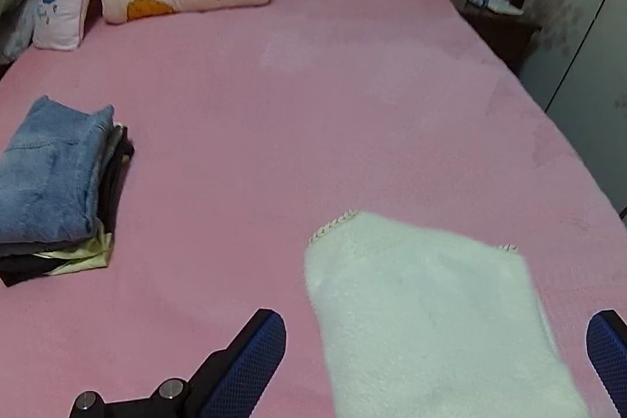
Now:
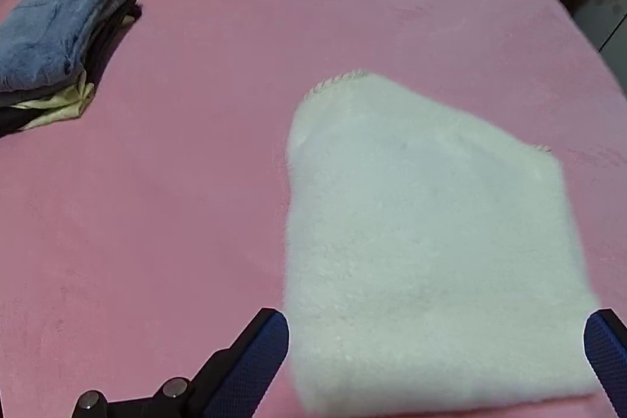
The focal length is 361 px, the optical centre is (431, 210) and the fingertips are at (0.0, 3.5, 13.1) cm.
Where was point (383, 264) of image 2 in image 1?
[402, 375]
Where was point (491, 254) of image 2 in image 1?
[478, 350]
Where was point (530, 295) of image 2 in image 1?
[512, 373]
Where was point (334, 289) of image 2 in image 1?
[374, 402]
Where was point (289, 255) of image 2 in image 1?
[333, 380]
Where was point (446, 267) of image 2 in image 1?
[447, 368]
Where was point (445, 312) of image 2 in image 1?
[453, 402]
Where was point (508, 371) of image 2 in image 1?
out of view
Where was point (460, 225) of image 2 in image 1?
[452, 332]
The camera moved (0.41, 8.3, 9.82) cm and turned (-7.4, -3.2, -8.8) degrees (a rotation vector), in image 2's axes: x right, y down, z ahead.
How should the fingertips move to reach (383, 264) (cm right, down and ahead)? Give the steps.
Match in image 1: (402, 375)
Lens distortion: too large to triangulate
Depth ≈ 30.0 cm
Right of the camera = (x - centre x) × depth / focal length = (383 - 431) × 30.0 / 361 = -4.0 cm
Down from the camera = (y - centre y) × depth / focal length = (264 - 210) × 30.0 / 361 = 4.5 cm
From the fingertips = (right, down, depth) - fingertips = (-4.0, 4.5, 30.0) - (0.0, 3.5, 13.1) = (-4.0, 1.0, 16.9) cm
Would the fingertips close on that exact spot? no
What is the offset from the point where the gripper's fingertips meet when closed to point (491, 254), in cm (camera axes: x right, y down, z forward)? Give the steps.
Match in image 1: (478, 350)
Lens distortion: too large to triangulate
Depth ≈ 34.8 cm
Right of the camera ≈ 5.9 cm
Down from the camera ≈ 4.4 cm
From the fingertips = (right, down, depth) - fingertips = (5.9, 4.4, 34.8) - (0.0, 3.5, 13.1) = (5.9, 0.9, 21.7) cm
Would the fingertips close on that exact spot? no
